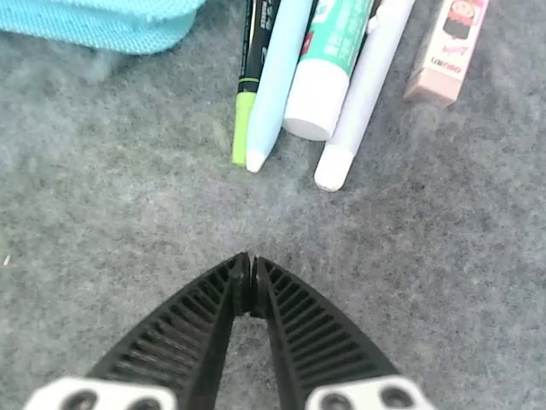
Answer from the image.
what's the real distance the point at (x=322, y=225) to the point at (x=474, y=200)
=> 6.4 cm
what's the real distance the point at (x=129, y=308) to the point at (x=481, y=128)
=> 15.1 cm
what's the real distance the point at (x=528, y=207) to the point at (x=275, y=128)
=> 11.1 cm
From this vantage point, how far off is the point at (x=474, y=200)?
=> 15.5 cm
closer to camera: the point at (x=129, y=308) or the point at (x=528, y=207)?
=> the point at (x=129, y=308)
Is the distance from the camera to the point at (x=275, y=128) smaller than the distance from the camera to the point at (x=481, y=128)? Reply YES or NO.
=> YES
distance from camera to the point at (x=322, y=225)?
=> 14.2 cm
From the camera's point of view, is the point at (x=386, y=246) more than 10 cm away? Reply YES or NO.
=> YES
